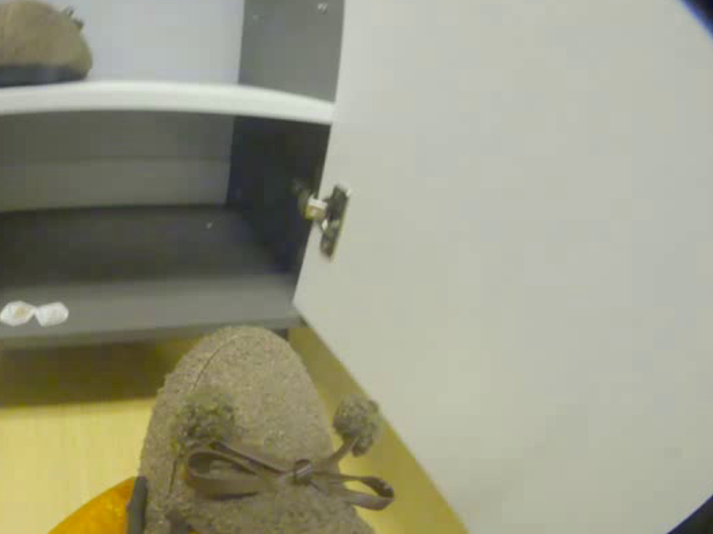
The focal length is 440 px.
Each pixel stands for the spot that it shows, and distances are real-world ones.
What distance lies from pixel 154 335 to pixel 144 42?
40.7 cm

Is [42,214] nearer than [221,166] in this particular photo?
Yes

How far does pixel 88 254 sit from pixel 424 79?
0.379 meters

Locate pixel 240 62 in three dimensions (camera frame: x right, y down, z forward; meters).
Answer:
(-0.121, -0.307, 0.512)

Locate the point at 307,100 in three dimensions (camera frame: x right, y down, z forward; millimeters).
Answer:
(-26, -147, 325)

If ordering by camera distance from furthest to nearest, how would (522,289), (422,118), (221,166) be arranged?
(221,166), (422,118), (522,289)

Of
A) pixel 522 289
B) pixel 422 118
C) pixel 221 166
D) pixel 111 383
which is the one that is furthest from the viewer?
pixel 221 166

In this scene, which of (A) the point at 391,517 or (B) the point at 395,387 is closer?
(B) the point at 395,387

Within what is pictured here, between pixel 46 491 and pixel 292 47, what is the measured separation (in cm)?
53.4

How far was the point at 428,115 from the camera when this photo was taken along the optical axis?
272 mm

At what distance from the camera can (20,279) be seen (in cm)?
32.6

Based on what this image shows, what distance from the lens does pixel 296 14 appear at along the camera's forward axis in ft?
1.246

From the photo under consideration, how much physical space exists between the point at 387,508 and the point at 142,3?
0.695 metres

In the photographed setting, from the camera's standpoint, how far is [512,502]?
21.9cm

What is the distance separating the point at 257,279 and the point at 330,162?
0.167 metres

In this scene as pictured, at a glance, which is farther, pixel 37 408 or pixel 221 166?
pixel 221 166

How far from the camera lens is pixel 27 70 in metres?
0.199

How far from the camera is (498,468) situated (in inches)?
9.24

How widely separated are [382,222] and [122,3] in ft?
1.408

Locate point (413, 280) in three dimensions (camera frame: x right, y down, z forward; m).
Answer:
(0.039, 0.009, 0.300)

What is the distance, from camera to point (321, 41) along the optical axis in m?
0.353

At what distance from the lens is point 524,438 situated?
0.224 m

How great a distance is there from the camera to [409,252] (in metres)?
0.302
